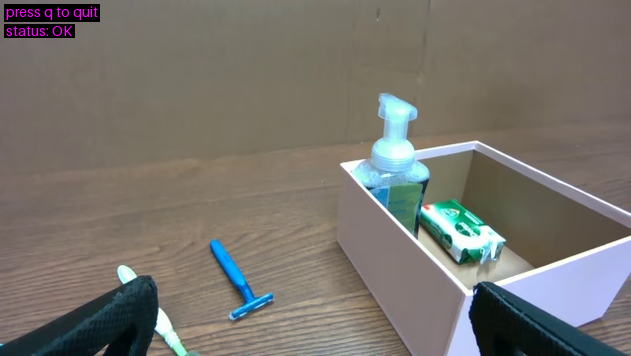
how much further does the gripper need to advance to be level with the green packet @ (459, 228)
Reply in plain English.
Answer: Something like 22.9 cm.
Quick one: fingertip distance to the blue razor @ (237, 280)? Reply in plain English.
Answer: 23.5 cm.
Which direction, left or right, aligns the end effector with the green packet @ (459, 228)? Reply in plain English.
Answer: I'm going with right.
